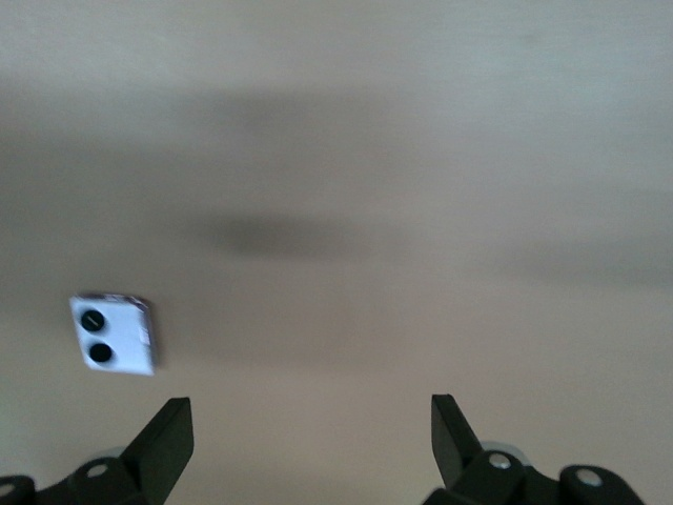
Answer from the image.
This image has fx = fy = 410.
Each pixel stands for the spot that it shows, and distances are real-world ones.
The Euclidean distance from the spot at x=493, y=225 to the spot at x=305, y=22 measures 21.8cm.
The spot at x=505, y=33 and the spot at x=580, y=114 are 8.3cm apart.
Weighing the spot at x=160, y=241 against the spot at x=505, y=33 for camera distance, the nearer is the spot at x=505, y=33.
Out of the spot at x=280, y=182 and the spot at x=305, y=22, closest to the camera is the spot at x=305, y=22.
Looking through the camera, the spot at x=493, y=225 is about 34.1cm away.
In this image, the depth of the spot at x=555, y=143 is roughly 31.0cm.
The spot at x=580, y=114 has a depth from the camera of 30.0cm.
